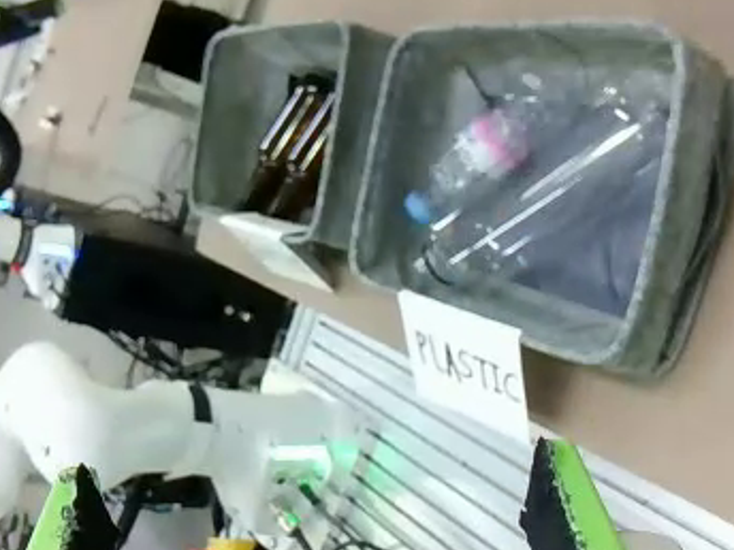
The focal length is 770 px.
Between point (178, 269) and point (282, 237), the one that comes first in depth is point (282, 237).
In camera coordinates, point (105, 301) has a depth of 182.6 cm.
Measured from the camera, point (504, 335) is 53.4 cm away.
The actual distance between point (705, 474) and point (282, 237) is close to 45.9 cm.
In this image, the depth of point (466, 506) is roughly 80.2 cm.
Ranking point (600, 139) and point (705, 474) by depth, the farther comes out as point (600, 139).
